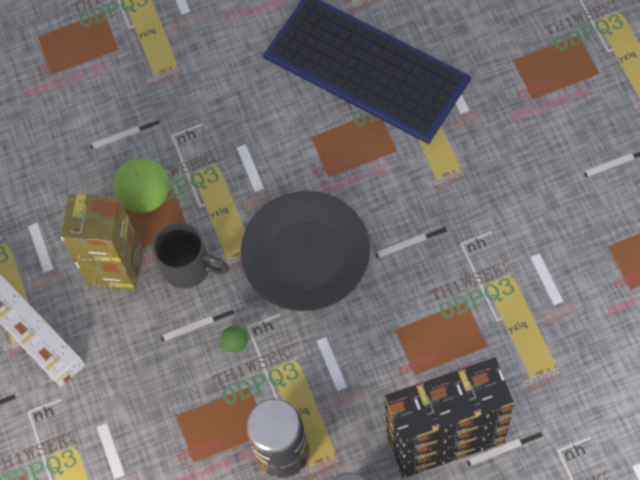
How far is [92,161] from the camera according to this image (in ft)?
7.495

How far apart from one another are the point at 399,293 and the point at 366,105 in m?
0.307

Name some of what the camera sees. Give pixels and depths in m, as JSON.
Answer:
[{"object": "plate", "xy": [305, 251], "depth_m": 2.202}, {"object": "keyboard", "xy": [368, 68], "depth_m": 2.298}]

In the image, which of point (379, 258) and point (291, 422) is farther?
point (379, 258)

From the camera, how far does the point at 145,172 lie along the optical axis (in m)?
2.189

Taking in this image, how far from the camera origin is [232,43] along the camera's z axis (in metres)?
2.349

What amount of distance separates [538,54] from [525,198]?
0.810ft

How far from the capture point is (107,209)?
2.042 metres

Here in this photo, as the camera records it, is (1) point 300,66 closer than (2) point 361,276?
No

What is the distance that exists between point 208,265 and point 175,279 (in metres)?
0.054

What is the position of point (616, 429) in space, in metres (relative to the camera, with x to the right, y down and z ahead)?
(0.415, 0.265, 2.076)

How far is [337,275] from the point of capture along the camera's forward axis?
7.162ft

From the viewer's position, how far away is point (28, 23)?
2.386 meters

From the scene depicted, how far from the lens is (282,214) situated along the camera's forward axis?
221.8cm

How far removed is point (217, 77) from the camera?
2328 mm

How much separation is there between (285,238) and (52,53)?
500 mm

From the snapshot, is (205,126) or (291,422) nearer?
(291,422)

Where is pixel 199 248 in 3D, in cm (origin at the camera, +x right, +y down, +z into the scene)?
(-18.0, 1.3, 221.4)
